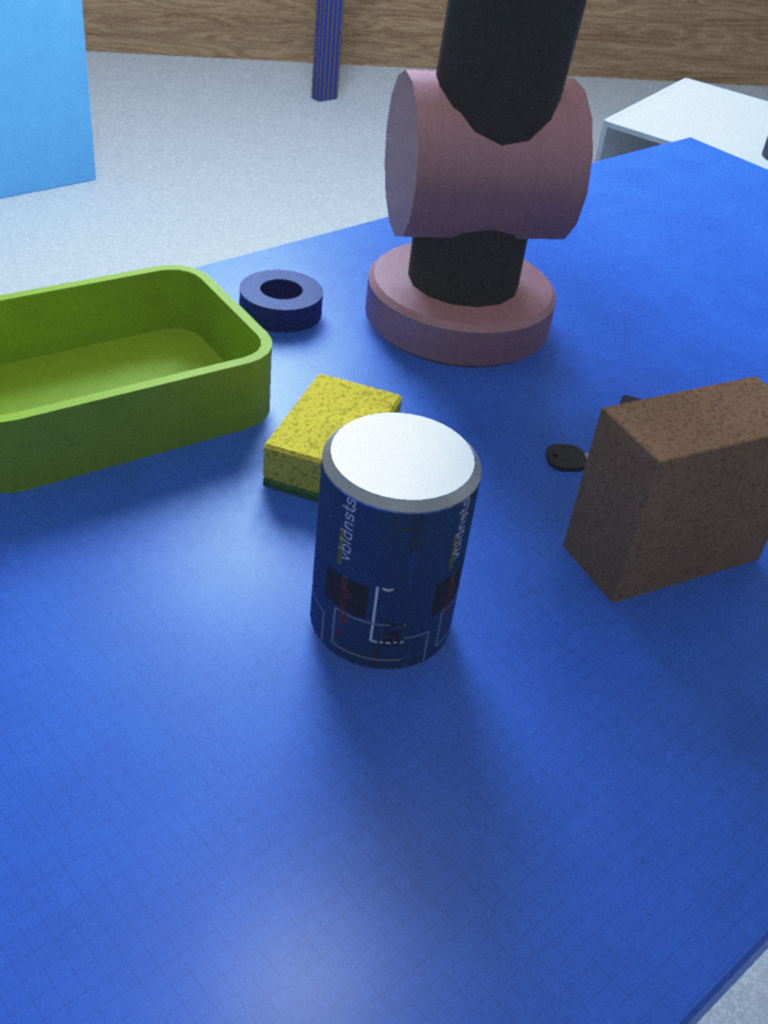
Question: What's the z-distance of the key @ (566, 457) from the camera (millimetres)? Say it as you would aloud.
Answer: Six hundred sixty-eight millimetres

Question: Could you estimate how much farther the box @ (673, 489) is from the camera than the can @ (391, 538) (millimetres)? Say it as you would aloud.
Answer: Seventy-one millimetres

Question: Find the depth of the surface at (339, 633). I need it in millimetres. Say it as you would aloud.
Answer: Five hundred six millimetres

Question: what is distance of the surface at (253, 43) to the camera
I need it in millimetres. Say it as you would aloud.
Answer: Three thousand seven hundred thirty-nine millimetres

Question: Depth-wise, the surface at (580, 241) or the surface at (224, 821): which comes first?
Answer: The surface at (224, 821)

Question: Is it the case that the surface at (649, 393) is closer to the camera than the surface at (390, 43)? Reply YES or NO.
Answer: YES

